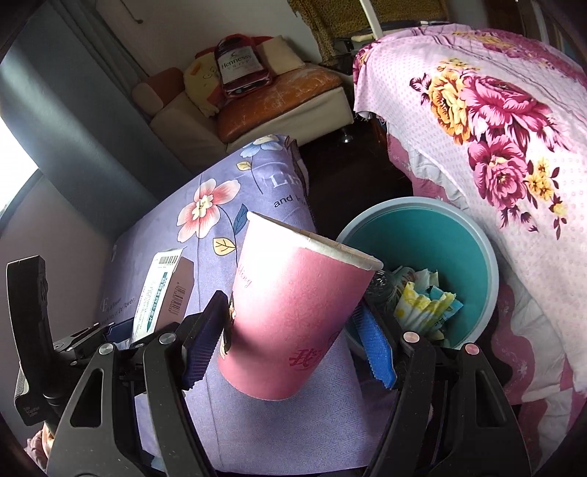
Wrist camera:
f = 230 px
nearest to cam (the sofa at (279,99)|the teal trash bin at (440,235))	the teal trash bin
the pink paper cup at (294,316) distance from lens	8cm
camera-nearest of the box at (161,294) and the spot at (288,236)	the spot at (288,236)
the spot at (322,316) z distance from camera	8cm
